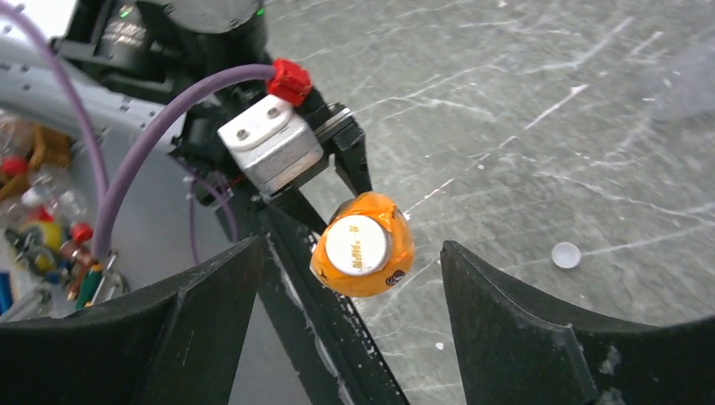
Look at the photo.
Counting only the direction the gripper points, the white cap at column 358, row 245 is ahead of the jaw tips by 0.7 inches.
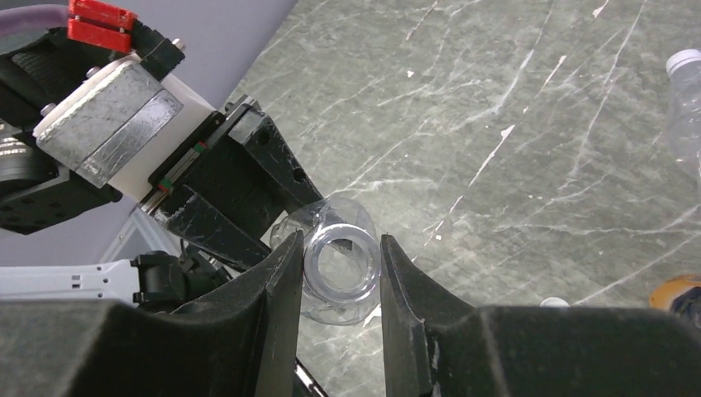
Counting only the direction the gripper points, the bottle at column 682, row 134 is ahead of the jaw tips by 8.7 inches.
